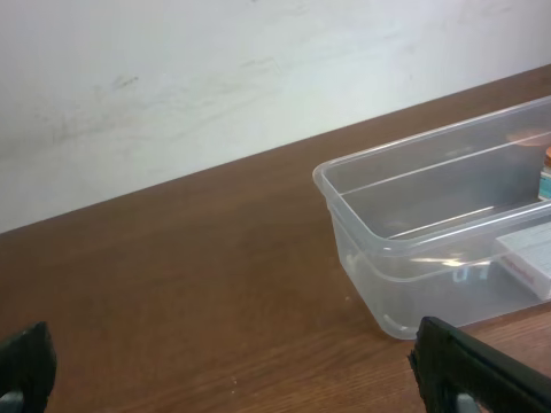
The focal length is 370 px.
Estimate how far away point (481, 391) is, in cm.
7.0
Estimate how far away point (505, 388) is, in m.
0.064
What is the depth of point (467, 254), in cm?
22.1
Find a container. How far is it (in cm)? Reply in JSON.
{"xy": [428, 194], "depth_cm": 34.8}
